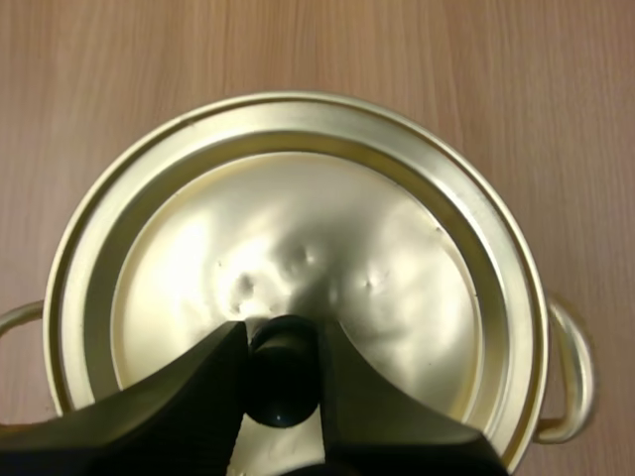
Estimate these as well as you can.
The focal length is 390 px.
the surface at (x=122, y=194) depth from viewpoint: 15.0 centimetres
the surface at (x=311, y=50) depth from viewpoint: 23.3 centimetres
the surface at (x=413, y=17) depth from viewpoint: 23.0 centimetres
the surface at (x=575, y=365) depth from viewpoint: 12.0 centimetres
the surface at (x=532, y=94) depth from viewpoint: 22.0 centimetres
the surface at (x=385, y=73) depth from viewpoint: 22.8 centimetres
